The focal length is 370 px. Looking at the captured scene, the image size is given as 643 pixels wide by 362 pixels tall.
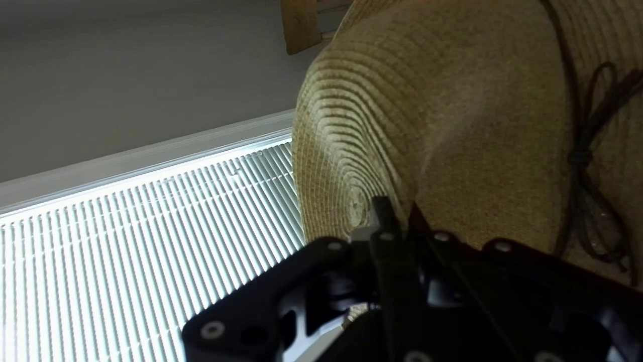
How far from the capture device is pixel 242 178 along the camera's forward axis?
109.4 centimetres

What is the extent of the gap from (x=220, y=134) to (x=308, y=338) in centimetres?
112.9

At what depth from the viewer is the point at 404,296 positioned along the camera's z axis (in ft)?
0.295

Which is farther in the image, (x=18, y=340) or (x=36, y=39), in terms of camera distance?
(x=36, y=39)

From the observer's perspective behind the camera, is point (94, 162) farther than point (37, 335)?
Yes

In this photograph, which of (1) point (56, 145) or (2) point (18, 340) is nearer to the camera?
(2) point (18, 340)

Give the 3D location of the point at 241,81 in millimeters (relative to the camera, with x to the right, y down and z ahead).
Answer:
(-317, -391, 1428)

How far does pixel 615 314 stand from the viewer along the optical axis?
0.093 metres

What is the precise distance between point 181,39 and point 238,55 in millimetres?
268

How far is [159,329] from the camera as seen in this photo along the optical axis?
0.803 meters

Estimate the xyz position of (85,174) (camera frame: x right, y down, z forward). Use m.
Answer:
(-0.664, -0.021, 1.031)

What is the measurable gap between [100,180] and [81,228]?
144 mm

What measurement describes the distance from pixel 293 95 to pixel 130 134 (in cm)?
58.1

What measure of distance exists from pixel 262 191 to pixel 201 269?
282 millimetres

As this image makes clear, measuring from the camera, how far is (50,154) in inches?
43.88

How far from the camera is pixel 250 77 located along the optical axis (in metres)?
1.452

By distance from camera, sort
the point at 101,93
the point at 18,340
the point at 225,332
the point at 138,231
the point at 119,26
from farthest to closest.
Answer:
the point at 119,26 → the point at 101,93 → the point at 138,231 → the point at 18,340 → the point at 225,332

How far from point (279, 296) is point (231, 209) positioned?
3.124 ft

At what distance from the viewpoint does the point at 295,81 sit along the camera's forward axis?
1462mm

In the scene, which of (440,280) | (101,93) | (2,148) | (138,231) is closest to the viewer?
(440,280)

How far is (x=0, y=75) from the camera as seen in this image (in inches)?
51.72

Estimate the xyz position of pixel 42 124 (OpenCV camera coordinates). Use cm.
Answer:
(-90.1, -18.3, 118.4)

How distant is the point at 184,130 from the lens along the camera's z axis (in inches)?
48.49
